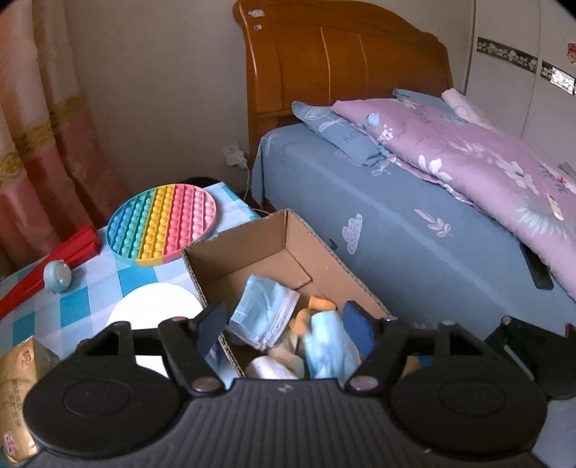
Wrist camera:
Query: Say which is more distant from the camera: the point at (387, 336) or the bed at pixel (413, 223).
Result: the bed at pixel (413, 223)
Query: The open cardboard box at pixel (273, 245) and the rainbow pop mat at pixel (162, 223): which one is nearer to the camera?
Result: the open cardboard box
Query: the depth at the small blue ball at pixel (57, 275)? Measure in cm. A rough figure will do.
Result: 27 cm
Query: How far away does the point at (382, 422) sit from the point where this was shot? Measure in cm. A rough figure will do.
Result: 4 cm
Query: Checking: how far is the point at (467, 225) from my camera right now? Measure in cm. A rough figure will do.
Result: 58 cm
